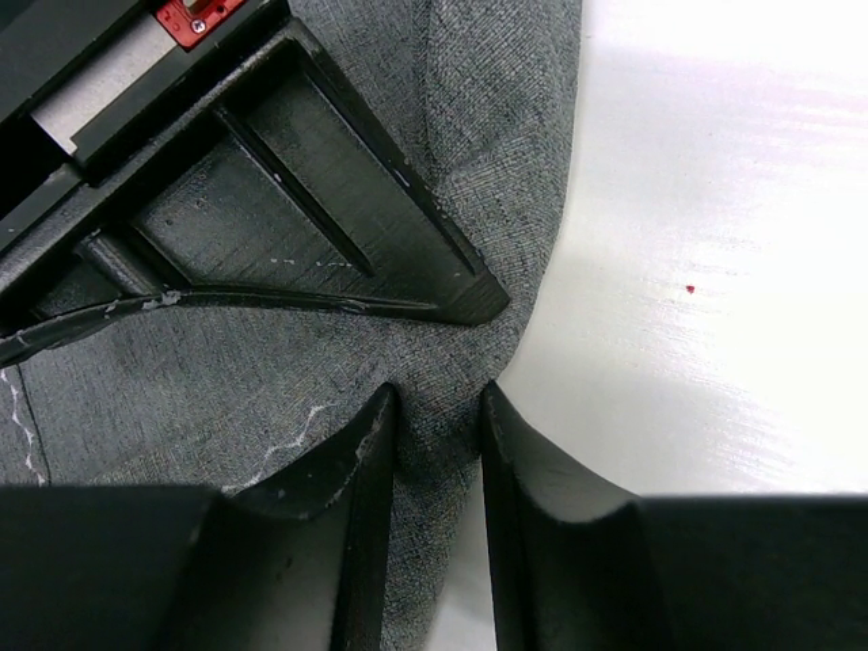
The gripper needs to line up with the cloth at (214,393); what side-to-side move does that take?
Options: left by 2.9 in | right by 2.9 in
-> left by 2.9 in
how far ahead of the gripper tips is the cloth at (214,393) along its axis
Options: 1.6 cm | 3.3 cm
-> 1.6 cm
